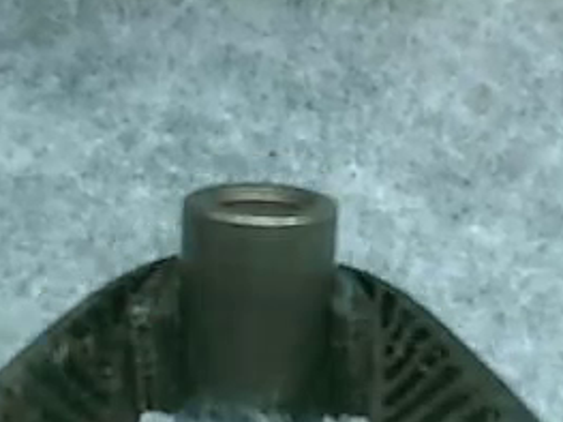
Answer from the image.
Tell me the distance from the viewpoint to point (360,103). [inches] 5.9
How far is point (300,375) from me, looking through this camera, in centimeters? 11.5
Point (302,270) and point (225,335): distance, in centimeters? 1.1
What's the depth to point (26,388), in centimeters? 10.1
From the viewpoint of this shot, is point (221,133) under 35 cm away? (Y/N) Y
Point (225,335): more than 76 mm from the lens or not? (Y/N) Y
